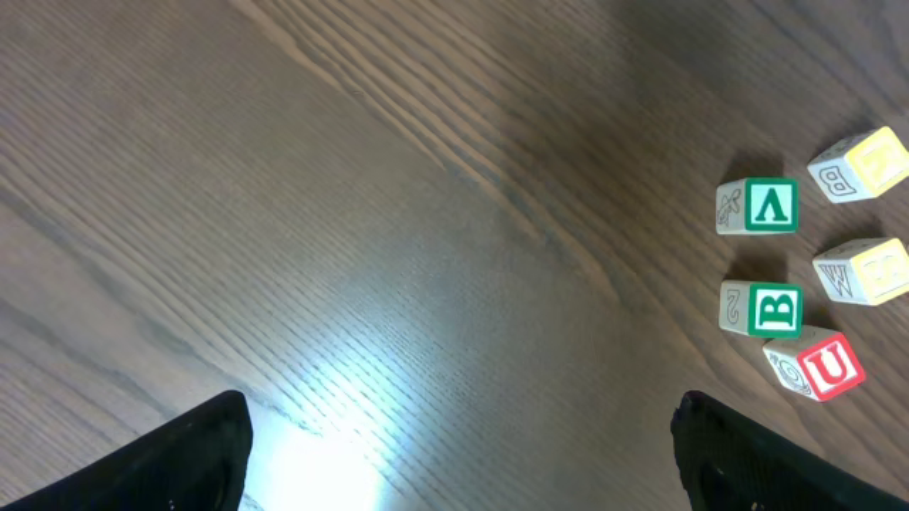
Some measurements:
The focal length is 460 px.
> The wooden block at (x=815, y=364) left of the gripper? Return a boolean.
false
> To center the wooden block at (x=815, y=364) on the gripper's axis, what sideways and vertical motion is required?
It's 202 millimetres to the right and 95 millimetres down.
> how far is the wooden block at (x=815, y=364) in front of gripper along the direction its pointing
Close to 134 millimetres.
